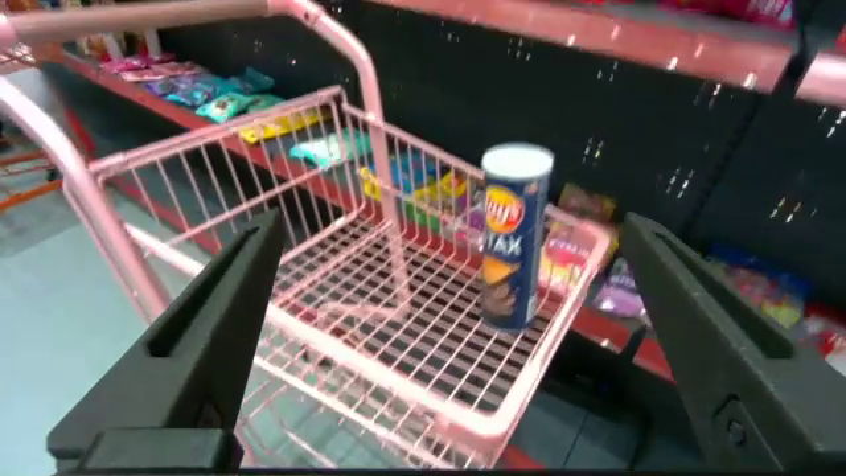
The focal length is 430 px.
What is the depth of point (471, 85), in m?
0.952
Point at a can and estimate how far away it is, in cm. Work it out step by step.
Location: (513, 238)
Endpoints: (484, 237), (541, 237)
Span in pixels = 541 - 484 = 57 px
True span: about 5.9 cm
Distance from the camera = focal length * true span / span in pixels = 430 * 5.9 / 57 = 44.5 cm
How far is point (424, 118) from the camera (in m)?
1.059
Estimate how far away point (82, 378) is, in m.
1.146
